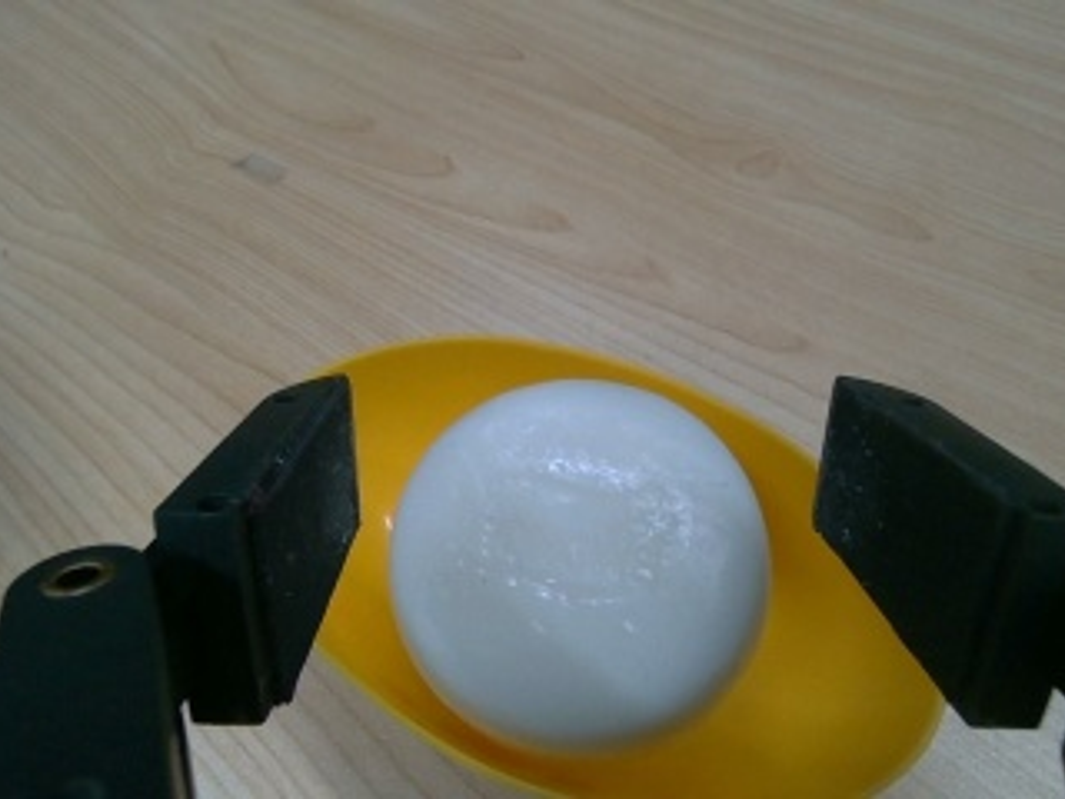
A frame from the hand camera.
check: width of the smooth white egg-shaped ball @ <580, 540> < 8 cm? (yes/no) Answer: yes
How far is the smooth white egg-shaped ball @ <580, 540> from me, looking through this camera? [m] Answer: 0.116 m
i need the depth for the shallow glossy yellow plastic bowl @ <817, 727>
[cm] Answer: 11.8 cm
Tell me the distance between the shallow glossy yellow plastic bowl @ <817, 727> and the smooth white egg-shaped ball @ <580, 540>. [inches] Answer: 2.0 in
